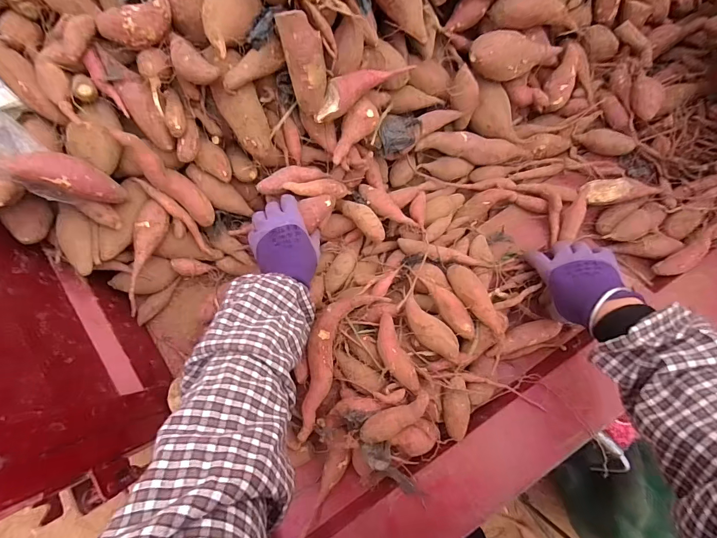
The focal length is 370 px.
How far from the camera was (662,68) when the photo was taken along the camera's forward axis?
66.7 cm

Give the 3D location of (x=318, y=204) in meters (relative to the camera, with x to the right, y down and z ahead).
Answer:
(-0.058, -0.094, 0.546)

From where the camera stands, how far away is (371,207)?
58.8 centimetres

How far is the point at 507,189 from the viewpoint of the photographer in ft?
2.02

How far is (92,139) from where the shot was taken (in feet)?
1.64

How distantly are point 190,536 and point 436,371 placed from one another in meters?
0.35

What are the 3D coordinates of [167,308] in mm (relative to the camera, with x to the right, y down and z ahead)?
(-323, 67, 634)

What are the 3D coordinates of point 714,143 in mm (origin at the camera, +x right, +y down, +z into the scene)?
(582, -206, 613)

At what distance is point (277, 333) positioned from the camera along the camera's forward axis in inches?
15.23

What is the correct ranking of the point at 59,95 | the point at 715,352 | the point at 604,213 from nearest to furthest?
the point at 715,352
the point at 59,95
the point at 604,213

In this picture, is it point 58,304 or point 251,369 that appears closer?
point 251,369

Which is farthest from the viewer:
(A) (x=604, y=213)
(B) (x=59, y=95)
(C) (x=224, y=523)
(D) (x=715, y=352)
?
(A) (x=604, y=213)

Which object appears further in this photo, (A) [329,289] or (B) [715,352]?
(A) [329,289]

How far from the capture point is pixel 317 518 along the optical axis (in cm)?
49.0

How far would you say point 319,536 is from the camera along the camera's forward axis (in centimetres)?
48.4

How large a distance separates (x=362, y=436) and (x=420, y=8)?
603mm

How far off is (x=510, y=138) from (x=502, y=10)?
0.19m

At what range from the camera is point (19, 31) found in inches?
19.55

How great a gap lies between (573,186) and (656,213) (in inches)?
4.73

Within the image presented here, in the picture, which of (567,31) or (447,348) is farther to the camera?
(567,31)

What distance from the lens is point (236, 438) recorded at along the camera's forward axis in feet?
0.91

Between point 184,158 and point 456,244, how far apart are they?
42.1cm

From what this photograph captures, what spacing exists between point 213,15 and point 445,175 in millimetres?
407
